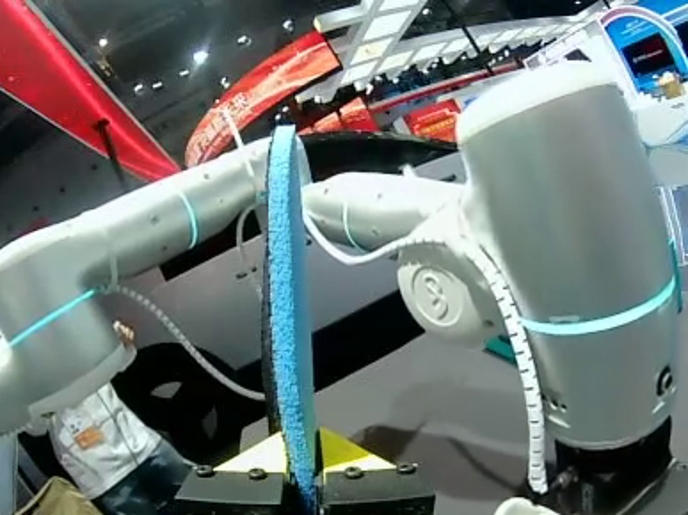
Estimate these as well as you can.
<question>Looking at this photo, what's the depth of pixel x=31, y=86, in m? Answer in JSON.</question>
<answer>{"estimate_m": 3.63}</answer>
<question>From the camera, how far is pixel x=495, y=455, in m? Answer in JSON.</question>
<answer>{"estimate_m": 0.48}</answer>
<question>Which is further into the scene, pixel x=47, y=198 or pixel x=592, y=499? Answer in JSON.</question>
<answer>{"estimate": "pixel x=47, y=198"}</answer>
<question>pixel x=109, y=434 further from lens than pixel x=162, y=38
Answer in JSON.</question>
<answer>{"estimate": false}</answer>
